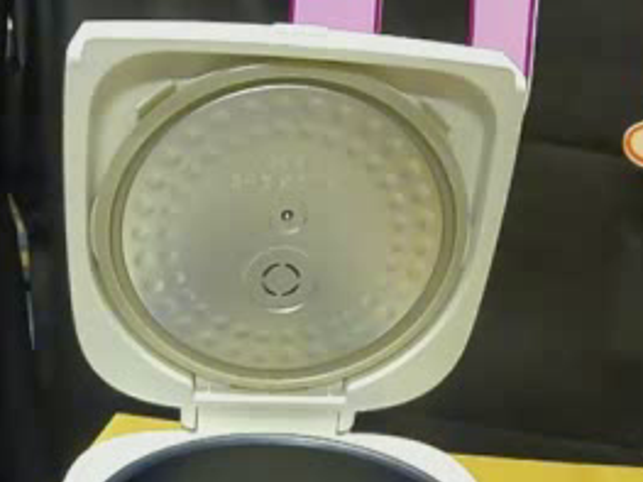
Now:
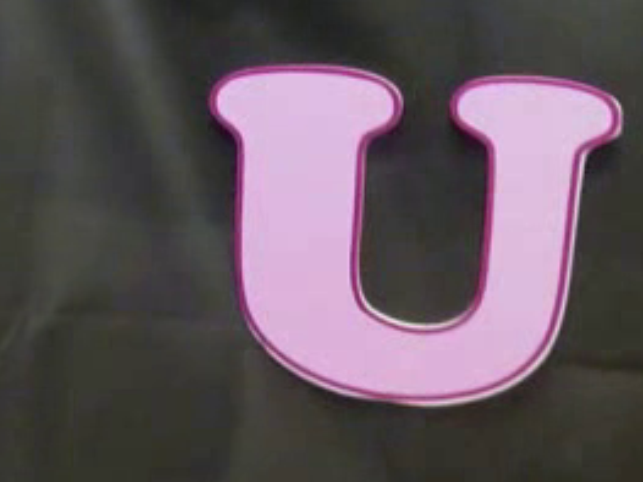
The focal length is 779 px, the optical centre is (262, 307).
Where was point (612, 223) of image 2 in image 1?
[564, 33]
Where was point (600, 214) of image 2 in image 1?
[553, 25]
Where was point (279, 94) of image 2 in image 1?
out of view
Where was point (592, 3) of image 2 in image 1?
out of view
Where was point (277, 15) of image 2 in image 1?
out of view
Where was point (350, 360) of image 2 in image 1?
hidden
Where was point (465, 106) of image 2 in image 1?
out of view
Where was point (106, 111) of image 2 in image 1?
out of view
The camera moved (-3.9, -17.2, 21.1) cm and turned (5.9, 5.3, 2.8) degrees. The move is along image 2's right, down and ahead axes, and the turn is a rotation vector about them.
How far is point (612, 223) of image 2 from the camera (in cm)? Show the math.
In image 1: (564, 33)
Lens distortion: too large to triangulate
Estimated depth: about 52.3 cm
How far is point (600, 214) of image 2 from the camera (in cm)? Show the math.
In image 1: (553, 25)
Lens distortion: too large to triangulate
Estimated depth: about 52.3 cm
